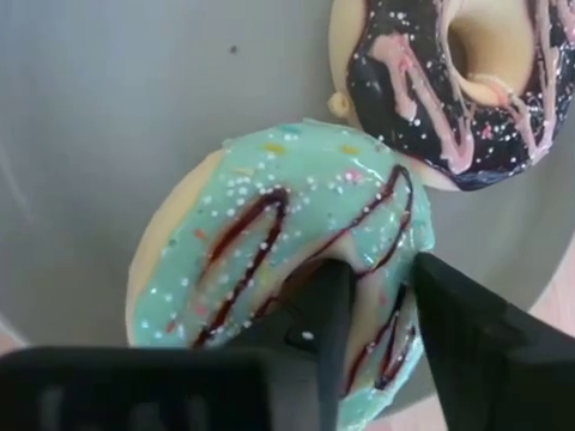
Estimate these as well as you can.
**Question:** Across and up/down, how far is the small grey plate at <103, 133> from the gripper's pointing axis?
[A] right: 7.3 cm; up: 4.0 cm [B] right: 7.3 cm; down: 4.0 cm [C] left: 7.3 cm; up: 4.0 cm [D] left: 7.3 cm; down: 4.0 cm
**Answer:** [C] left: 7.3 cm; up: 4.0 cm

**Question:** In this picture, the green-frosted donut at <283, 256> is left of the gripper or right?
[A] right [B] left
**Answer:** [B] left

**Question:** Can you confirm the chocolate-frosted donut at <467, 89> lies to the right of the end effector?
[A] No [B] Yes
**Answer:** [B] Yes

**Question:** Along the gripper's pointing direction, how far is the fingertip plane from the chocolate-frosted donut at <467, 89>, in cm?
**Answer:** 1.9 cm

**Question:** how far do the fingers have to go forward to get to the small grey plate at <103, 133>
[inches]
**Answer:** 0.3 in

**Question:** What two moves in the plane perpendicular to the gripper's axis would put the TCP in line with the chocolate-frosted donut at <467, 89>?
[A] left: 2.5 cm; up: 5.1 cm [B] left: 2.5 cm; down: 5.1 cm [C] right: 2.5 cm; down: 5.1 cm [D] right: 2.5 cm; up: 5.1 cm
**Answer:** [D] right: 2.5 cm; up: 5.1 cm

